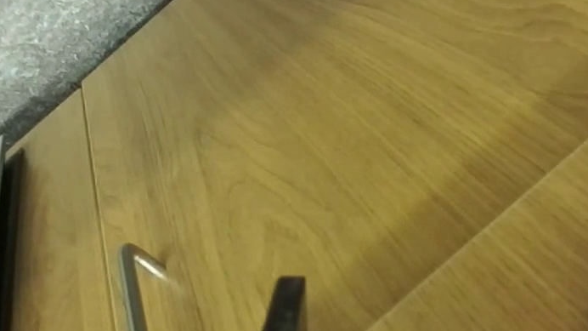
### How far away from the viewer does the surface at (449, 181) sit in centimeters? Return JSON.
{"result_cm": 27}

### How far is the surface at (512, 311) to the surface at (449, 181) in centimeters? Return JSON.
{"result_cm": 8}

### What depth does the camera see the surface at (501, 163) at in centimeters? Return JSON.
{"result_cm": 26}

### Say the depth of the surface at (382, 213). Give it in centimeters. Return JSON.
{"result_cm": 28}

